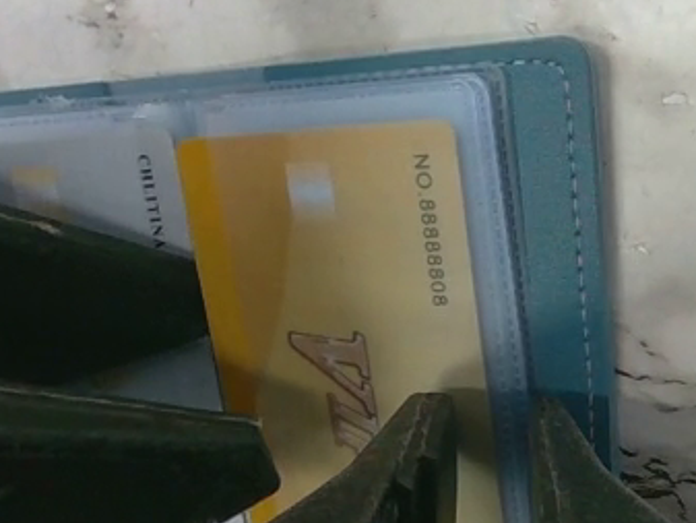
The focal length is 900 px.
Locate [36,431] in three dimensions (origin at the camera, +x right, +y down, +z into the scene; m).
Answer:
(-0.039, 0.022, 0.123)

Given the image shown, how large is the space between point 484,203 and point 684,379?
4.2 centimetres

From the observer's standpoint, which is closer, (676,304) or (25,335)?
(676,304)

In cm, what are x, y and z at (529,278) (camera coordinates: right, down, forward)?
(2.9, 0.3, 14.1)

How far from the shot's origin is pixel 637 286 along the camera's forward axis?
0.136 meters

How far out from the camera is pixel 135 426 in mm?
130

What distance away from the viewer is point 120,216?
0.580 feet

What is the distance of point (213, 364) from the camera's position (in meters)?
0.175

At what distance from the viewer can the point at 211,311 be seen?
0.170 m

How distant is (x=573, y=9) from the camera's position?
13.3 centimetres

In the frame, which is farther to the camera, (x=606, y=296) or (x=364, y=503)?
(x=606, y=296)

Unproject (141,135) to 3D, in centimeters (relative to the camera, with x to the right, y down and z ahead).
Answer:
(-3.5, -2.2, 17.0)

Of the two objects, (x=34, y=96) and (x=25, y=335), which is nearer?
(x=25, y=335)

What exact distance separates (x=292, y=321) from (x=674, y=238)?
0.068 meters

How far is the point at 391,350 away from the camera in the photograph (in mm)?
153

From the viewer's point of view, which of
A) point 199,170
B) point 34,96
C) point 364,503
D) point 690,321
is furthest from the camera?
point 34,96

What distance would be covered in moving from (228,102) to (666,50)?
0.074 m

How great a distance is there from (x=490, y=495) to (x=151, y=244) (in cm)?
7.7

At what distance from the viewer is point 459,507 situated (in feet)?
0.508

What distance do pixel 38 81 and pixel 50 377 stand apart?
65mm

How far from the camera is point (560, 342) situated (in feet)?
0.461

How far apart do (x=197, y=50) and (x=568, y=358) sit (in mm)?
91

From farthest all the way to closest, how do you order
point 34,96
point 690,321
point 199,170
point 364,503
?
point 34,96 > point 199,170 > point 690,321 > point 364,503
